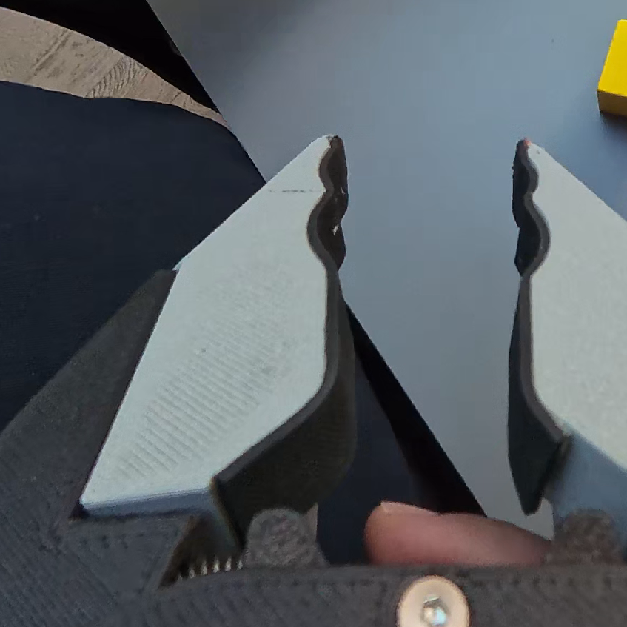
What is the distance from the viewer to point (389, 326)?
0.772 ft

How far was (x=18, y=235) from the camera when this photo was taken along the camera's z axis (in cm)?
19.9

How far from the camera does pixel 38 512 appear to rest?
0.073 metres

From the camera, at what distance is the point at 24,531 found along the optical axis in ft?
0.233

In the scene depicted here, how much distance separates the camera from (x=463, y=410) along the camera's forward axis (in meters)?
0.224

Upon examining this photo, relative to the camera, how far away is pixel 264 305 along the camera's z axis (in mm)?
91

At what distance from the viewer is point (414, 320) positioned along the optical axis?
0.755 ft

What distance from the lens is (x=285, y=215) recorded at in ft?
0.352
